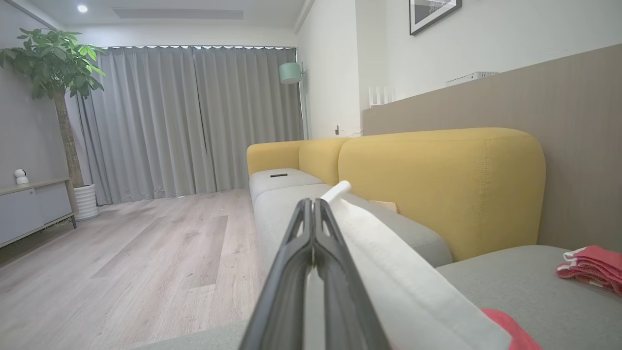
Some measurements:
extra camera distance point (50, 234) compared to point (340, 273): 2.04 m.
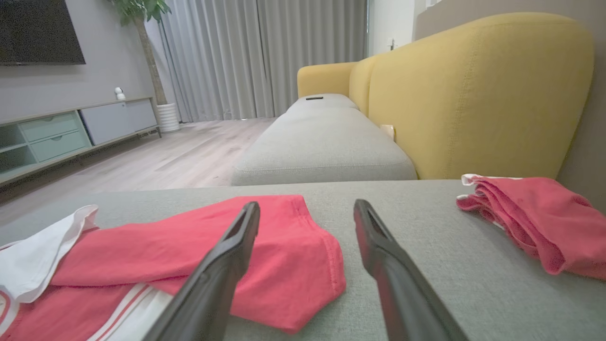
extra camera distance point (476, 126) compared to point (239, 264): 0.43 m.
